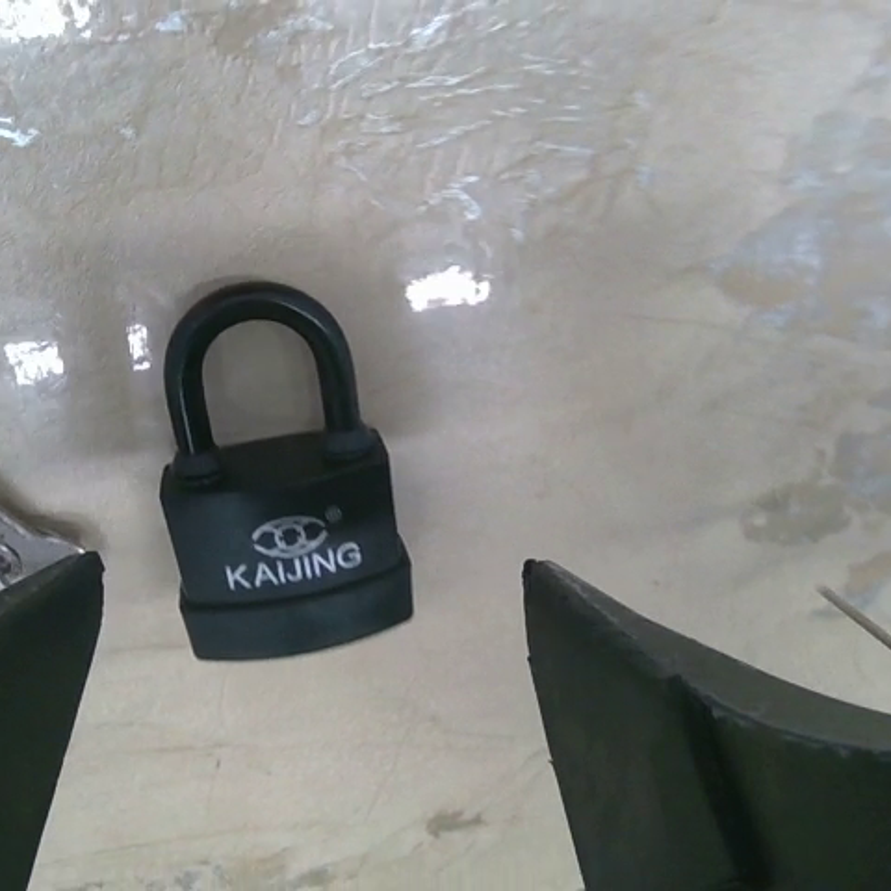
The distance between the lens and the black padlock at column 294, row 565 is one hundred sixty-six millimetres.
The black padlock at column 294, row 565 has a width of fifty-one millimetres.
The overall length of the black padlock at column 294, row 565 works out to eighty-seven millimetres.
